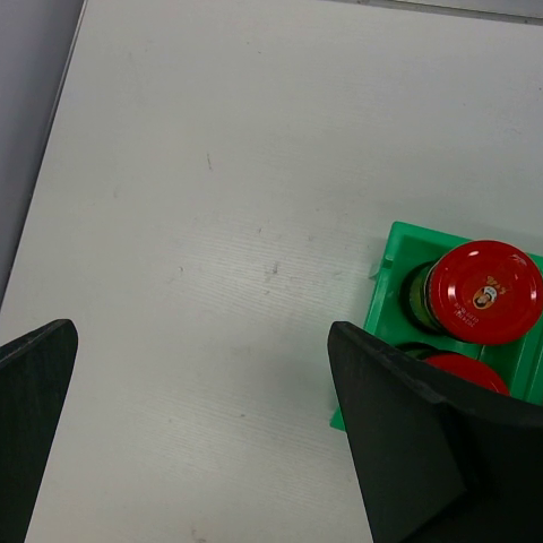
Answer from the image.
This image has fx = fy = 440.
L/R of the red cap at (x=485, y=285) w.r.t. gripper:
right
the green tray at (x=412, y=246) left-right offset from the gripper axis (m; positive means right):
0.157
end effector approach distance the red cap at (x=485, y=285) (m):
0.089
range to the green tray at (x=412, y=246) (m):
0.345
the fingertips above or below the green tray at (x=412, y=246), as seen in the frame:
below
